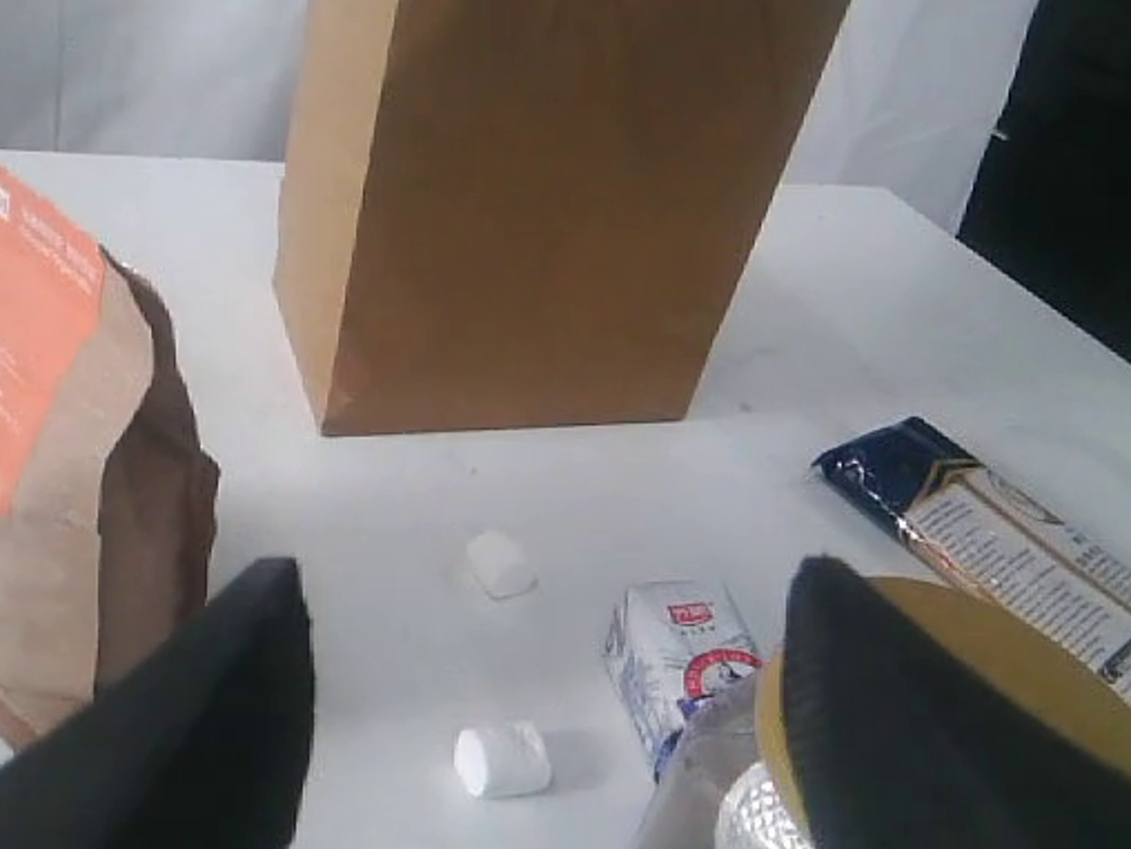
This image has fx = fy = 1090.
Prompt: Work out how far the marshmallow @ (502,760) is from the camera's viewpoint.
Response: 388 mm

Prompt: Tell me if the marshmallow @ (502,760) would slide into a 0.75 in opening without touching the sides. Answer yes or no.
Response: no

